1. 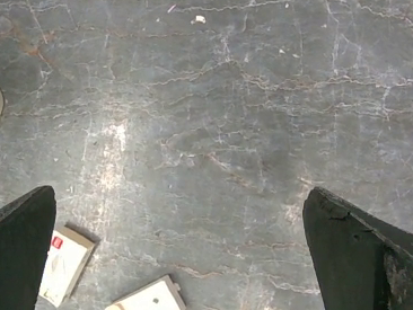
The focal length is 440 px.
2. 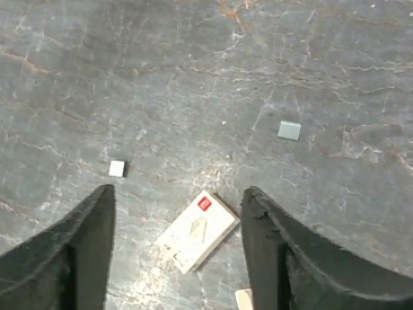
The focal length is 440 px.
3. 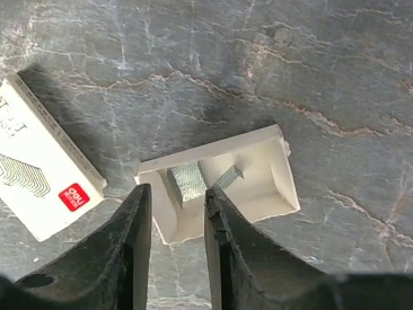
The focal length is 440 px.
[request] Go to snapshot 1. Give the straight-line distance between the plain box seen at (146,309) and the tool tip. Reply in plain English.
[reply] I estimate 216mm.
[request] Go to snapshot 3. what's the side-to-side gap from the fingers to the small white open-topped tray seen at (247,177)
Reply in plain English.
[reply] Close to 26mm right.
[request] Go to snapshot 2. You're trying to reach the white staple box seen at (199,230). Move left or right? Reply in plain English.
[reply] The white staple box seen at (199,230)? right.
